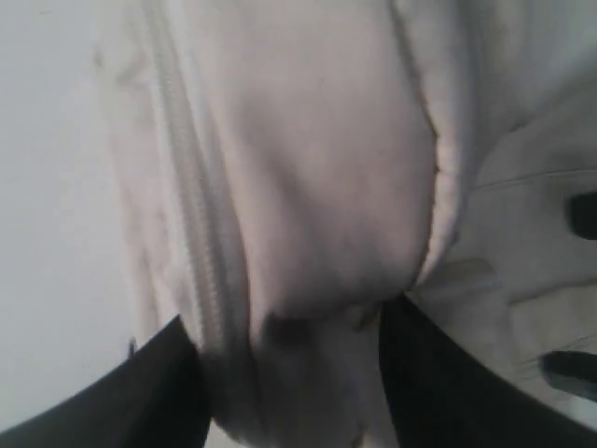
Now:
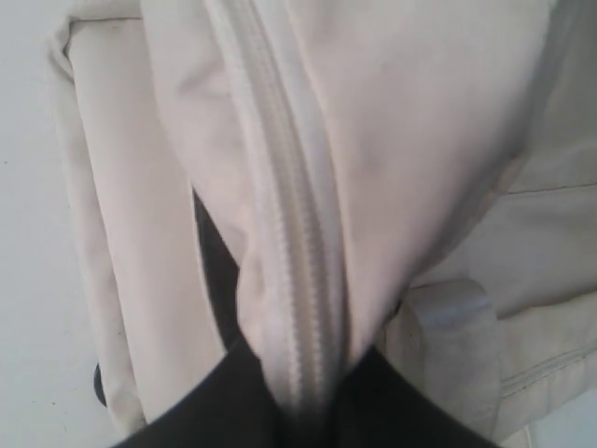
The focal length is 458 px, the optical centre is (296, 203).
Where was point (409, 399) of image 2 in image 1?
on the gripper
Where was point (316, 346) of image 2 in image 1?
moved
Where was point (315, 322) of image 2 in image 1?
moved
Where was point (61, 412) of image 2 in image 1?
[98, 372]
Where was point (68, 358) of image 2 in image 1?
[104, 325]
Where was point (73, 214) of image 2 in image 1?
[107, 195]
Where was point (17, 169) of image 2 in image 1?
[60, 156]
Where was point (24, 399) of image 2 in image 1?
[66, 360]
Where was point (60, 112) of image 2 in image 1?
[96, 104]
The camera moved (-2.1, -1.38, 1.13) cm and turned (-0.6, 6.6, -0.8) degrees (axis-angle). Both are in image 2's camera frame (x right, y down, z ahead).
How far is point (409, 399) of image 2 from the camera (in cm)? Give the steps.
Same point in image 1: it moves with the camera, so can't triangulate
Estimated depth ≈ 7.3 cm
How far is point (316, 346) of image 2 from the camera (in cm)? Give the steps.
Same point in image 1: it moved, so can't triangulate
Estimated depth ≈ 7.8 cm
